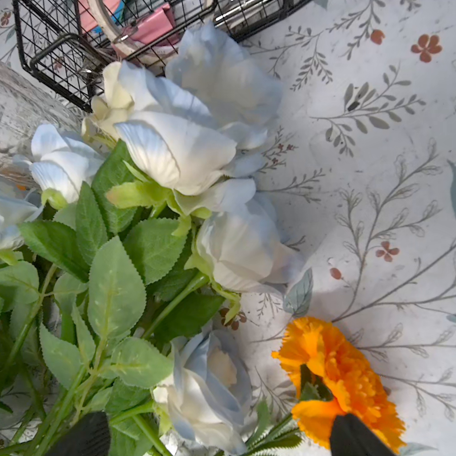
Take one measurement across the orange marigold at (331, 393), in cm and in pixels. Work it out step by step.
Actual span ≈ 4.8 cm
Edge pixels: (293, 414), (373, 371)
Apparent span = √((373 - 293)² + (414 - 371)²) = 91 px
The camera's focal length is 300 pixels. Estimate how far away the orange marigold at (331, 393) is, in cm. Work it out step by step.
Depth = focal length × actual span / apparent span = 300 × 4.8 / 91 = 15.8 cm
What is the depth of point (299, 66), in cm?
22.3
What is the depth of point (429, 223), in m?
0.187
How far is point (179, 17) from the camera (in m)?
0.257
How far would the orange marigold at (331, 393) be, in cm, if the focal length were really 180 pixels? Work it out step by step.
Depth = focal length × actual span / apparent span = 180 × 4.8 / 91 = 9.5 cm
